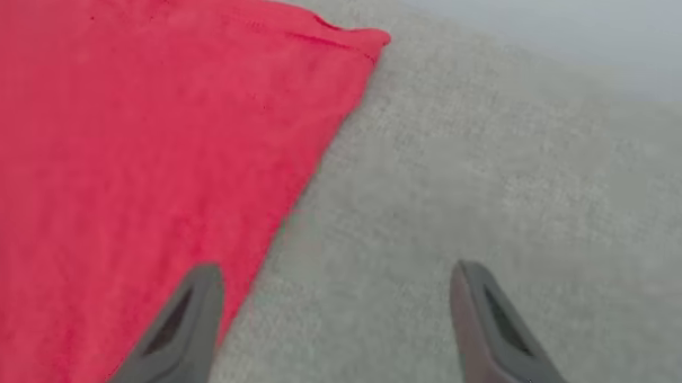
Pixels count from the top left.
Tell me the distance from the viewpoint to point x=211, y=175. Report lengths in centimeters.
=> 24.6 cm
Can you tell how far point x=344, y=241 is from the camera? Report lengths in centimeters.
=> 23.9 cm
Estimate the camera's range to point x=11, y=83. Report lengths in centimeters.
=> 25.7 cm
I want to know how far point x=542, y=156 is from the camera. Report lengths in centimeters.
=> 26.8 cm
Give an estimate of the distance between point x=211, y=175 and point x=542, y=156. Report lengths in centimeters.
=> 15.4 cm
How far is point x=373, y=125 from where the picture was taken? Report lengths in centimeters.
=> 26.5 cm
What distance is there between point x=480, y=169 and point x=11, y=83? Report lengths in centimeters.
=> 22.4 cm
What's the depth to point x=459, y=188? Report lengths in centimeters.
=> 25.5 cm
